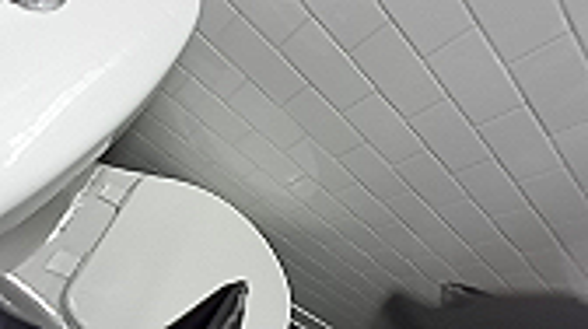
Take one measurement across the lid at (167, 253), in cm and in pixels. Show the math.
Actual size ≈ 35.0 cm
Edge pixels: (96, 253), (271, 253)
Apparent size = 271 − 96 = 175 px
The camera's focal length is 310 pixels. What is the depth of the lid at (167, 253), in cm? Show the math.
Distance = focal length × actual size / apparent size = 310 × 35.0 / 175 = 62.0 cm
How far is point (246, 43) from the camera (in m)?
0.508
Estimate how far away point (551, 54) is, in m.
0.405
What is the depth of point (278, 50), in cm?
50.3
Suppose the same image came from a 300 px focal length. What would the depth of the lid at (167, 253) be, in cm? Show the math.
Distance = focal length × actual size / apparent size = 300 × 35.0 / 175 = 60.0 cm
